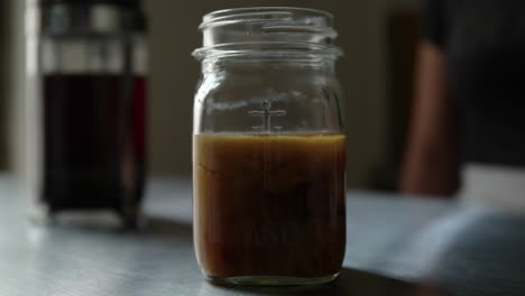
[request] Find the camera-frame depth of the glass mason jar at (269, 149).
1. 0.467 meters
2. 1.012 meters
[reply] 1. 0.467 meters
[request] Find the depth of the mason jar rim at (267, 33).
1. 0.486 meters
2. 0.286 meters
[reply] 1. 0.486 meters
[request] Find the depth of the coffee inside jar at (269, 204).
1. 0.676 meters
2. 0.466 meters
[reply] 2. 0.466 meters
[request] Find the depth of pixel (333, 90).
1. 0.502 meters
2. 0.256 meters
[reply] 1. 0.502 meters
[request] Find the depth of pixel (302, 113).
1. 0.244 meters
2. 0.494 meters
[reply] 2. 0.494 meters
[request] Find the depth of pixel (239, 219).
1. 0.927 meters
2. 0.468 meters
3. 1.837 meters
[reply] 2. 0.468 meters
